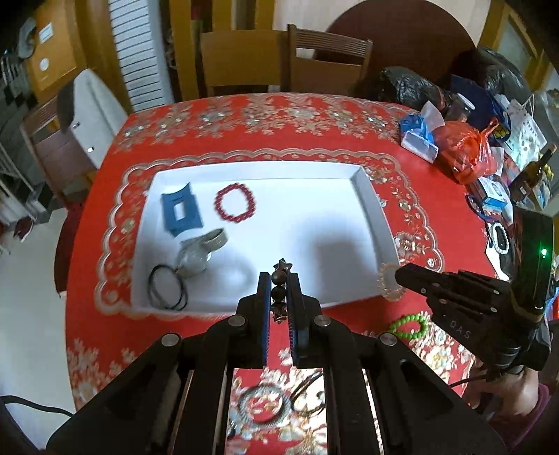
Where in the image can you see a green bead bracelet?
(409, 324)

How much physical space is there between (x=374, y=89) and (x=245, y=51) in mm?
584

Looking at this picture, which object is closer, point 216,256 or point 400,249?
point 216,256

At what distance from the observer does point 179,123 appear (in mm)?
413

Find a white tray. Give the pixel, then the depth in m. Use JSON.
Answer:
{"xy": [370, 207], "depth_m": 0.316}

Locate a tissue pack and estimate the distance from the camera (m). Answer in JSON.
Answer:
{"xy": [418, 138], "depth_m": 0.405}

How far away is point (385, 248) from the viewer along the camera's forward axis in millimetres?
280

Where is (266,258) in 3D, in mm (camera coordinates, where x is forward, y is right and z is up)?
(276, -13, -38)

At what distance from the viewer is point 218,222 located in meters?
0.295

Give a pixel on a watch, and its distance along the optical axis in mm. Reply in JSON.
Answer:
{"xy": [196, 257], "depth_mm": 246}

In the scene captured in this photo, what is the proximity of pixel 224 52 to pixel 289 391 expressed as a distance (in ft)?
3.446

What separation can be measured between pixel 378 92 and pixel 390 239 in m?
0.791

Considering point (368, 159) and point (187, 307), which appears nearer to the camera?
point (187, 307)

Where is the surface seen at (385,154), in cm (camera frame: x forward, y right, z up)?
(41.5, 24.2, 16.5)

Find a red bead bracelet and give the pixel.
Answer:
(235, 207)

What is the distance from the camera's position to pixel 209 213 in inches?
11.82

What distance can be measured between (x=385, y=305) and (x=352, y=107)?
1.683ft

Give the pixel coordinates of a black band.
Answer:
(167, 288)

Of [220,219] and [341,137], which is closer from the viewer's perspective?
[220,219]

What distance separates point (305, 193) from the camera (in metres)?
0.333

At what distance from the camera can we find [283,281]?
0.124 meters

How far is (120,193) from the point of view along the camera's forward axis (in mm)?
311

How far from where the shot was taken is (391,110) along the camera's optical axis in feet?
1.790
